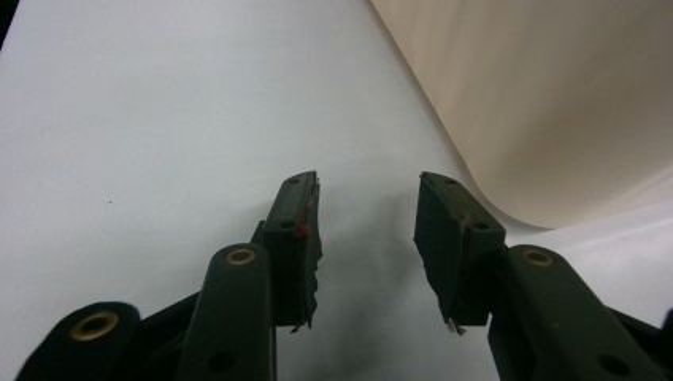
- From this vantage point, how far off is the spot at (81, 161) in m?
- 0.137 m
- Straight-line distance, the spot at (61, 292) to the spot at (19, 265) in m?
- 0.019 m
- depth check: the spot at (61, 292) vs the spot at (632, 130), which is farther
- The spot at (61, 292)
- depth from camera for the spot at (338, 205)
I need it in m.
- 0.137 m
